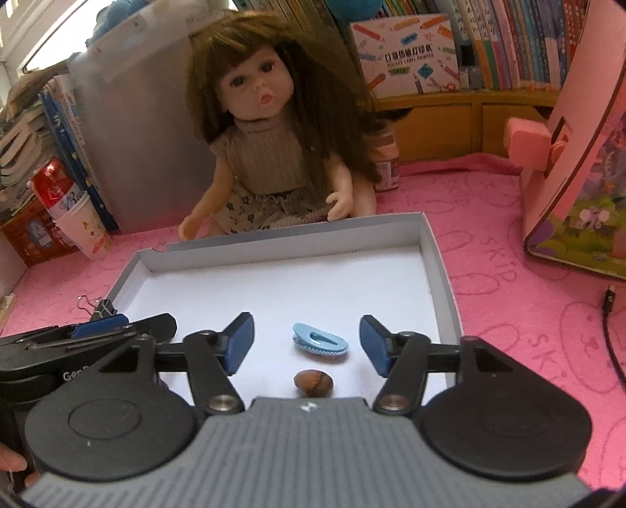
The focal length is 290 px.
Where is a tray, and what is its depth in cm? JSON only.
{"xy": [322, 276], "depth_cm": 24.2}
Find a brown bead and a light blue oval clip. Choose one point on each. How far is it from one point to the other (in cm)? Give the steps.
Brown bead: pixel (313, 383), depth ≈ 16.2 cm
Light blue oval clip: pixel (316, 341), depth ≈ 18.7 cm
Gap across the image ≈ 2.0 cm
Depth gap = 18.7 - 16.2 = 2.5 cm
Total distance = √(gap across the image² + depth gap²) = √(2.0² + 2.5²) = 3.2 cm
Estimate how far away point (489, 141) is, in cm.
29.7
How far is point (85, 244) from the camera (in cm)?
36.4
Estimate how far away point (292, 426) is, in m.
0.049
